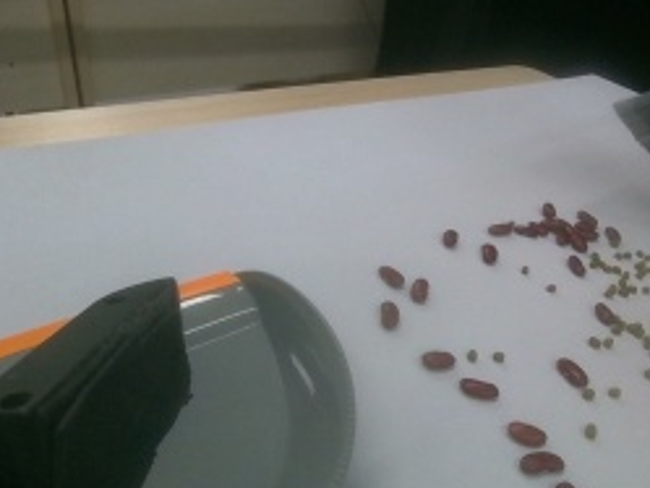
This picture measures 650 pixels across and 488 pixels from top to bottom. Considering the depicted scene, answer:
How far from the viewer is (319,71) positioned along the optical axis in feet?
5.61

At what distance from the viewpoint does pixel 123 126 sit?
44.6 centimetres

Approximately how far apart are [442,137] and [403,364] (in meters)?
0.26

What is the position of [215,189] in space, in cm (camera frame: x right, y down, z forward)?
(-6.4, -3.2, 34.6)

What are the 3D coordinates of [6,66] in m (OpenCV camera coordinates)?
(-0.671, -0.375, 1.281)

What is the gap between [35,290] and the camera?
25.8 cm

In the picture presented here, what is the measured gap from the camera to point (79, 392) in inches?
2.62

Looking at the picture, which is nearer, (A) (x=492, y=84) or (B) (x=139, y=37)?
(A) (x=492, y=84)

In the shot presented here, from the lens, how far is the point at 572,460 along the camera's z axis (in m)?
0.20

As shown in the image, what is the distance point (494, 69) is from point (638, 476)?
0.59m

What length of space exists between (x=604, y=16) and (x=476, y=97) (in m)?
0.73

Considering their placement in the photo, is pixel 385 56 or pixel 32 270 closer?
pixel 32 270

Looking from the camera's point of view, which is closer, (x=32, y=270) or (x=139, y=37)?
(x=32, y=270)

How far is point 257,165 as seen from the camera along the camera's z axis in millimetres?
374

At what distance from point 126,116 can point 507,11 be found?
116.3 centimetres

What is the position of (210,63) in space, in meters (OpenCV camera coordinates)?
(-0.297, -0.472, 1.540)

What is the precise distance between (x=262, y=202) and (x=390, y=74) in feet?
4.63

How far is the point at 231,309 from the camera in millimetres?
251

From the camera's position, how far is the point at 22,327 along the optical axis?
0.24m

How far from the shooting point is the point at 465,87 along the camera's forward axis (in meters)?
0.62

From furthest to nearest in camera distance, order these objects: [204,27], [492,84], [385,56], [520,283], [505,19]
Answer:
[385,56] → [204,27] → [505,19] → [492,84] → [520,283]

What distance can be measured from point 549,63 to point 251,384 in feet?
4.06

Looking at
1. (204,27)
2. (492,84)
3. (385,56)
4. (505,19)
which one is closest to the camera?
(492,84)
